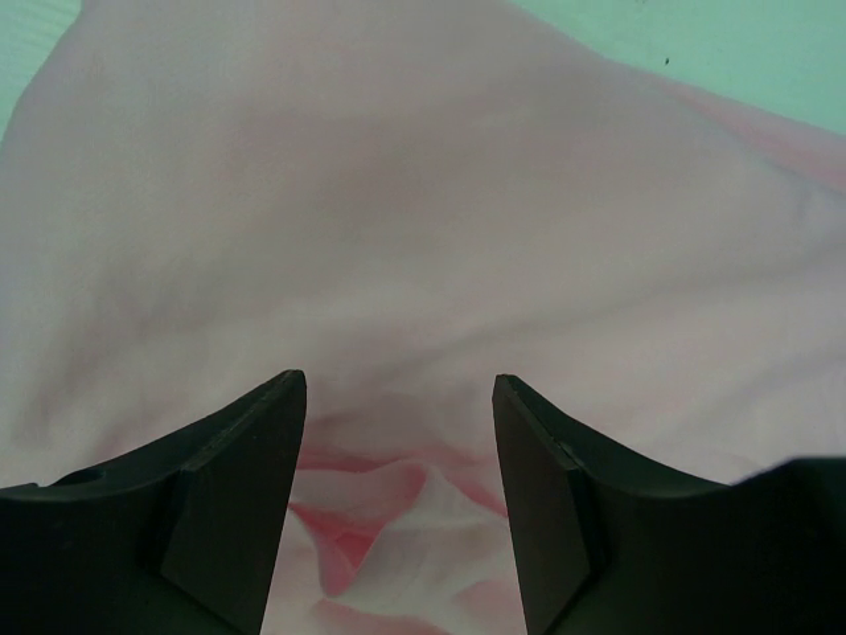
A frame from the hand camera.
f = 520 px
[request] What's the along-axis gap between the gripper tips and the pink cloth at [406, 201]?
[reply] 0.065 m
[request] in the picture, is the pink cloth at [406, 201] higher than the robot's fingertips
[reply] yes
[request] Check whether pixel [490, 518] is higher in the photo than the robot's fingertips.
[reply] no
